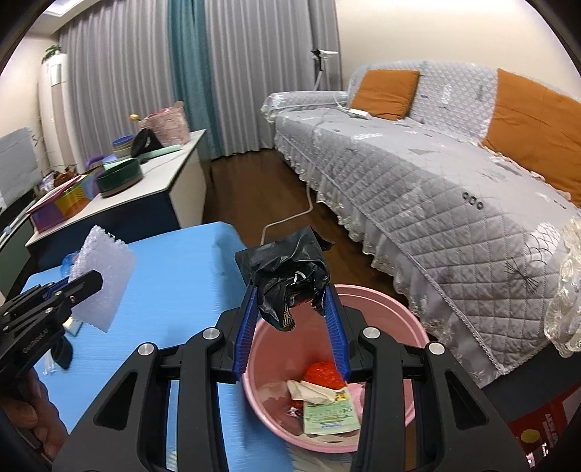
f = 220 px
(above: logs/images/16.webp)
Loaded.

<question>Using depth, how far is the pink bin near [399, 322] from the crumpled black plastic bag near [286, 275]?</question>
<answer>0.266 meters</answer>
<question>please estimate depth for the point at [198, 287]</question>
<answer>Looks like 0.316 meters.</answer>
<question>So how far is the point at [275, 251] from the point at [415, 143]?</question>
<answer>Looks like 0.641 meters.</answer>
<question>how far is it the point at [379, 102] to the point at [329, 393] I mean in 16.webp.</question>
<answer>It's about 1.427 meters.</answer>
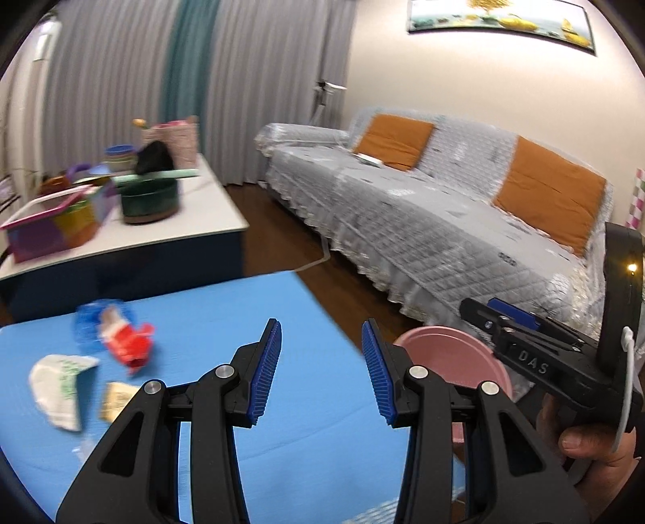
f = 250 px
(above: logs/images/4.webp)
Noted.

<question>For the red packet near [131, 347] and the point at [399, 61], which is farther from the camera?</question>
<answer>That's the point at [399, 61].</answer>
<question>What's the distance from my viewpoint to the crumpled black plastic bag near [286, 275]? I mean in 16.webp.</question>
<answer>Its depth is about 0.117 meters.</answer>
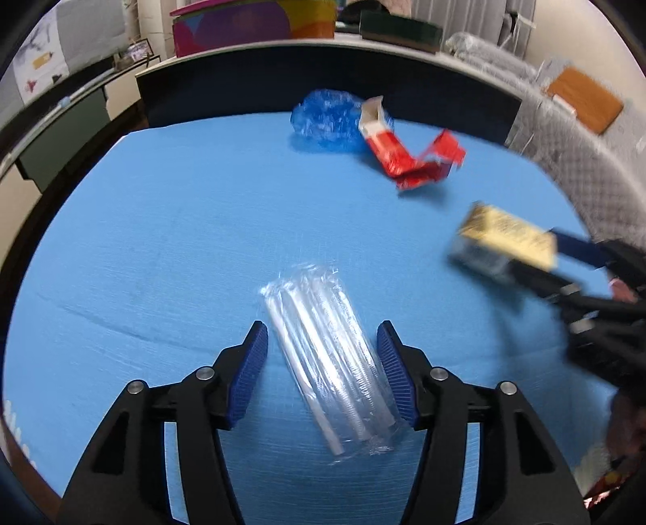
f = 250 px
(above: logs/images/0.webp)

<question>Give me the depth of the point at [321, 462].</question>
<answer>Somewhere near 0.090 meters.</answer>
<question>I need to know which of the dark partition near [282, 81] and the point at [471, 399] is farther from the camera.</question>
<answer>The dark partition near [282, 81].</answer>
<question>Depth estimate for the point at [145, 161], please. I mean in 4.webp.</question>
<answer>About 0.580 meters from the camera.</answer>
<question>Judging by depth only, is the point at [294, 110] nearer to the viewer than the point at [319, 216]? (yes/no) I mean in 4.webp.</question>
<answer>No</answer>
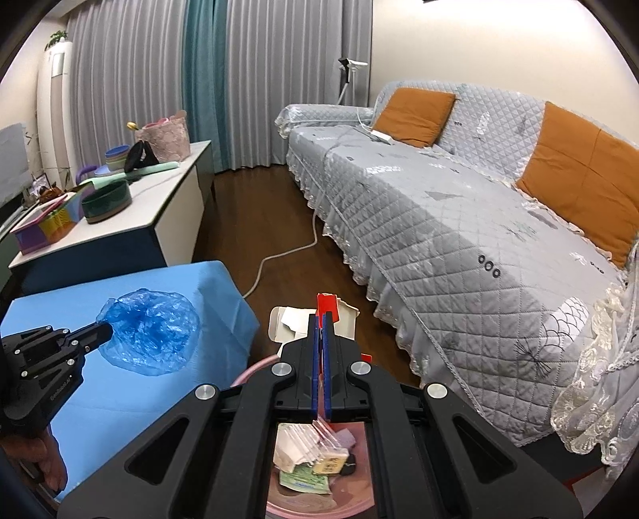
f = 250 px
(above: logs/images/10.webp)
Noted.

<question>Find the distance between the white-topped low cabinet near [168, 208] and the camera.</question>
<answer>Approximately 0.492 meters.</answer>
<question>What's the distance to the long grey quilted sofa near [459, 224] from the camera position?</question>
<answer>Depth: 0.393 meters.</answer>
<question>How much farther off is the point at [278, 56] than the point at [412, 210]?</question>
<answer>Depth difference is 1.066 meters.</answer>
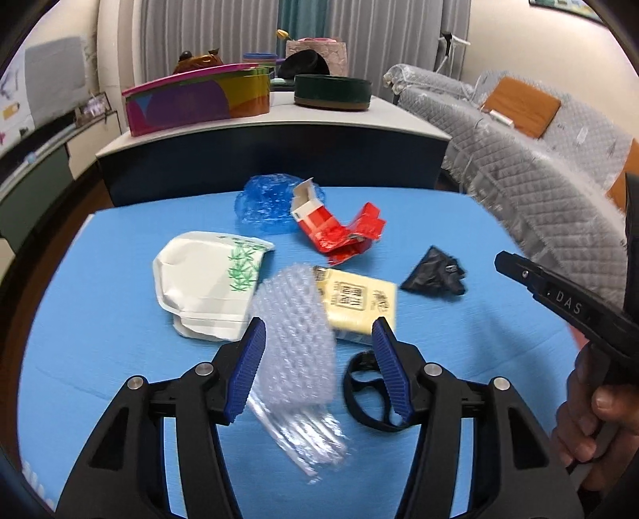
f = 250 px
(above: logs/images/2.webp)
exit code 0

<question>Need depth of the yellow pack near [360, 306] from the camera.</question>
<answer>Roughly 0.185 meters.</answer>
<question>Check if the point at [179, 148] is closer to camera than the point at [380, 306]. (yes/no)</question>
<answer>No</answer>
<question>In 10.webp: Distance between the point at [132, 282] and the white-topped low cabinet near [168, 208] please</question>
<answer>roughly 0.198 meters</answer>
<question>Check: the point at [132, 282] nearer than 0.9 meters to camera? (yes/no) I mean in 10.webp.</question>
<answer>Yes</answer>
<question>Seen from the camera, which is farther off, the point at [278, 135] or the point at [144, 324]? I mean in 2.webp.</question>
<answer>The point at [278, 135], by depth.</answer>
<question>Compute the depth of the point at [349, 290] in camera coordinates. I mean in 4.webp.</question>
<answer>I'd estimate 1.000 meters.</answer>
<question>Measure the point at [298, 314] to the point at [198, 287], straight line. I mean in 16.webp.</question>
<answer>Straight line: 0.163 meters.</answer>
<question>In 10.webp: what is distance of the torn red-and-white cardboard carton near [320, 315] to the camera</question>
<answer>Close to 0.126 meters.</answer>
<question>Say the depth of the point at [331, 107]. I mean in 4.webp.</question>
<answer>Somewhere near 2.100 meters.</answer>
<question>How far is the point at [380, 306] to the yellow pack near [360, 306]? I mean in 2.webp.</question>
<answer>0.017 meters or so.</answer>
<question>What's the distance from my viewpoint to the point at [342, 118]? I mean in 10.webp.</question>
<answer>It's about 1.577 meters away.</answer>
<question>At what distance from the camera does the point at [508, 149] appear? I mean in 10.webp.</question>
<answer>I'd estimate 0.719 meters.</answer>
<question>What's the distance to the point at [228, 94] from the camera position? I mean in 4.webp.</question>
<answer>Looks like 1.637 meters.</answer>
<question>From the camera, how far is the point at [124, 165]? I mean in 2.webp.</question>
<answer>Its depth is about 0.273 meters.</answer>
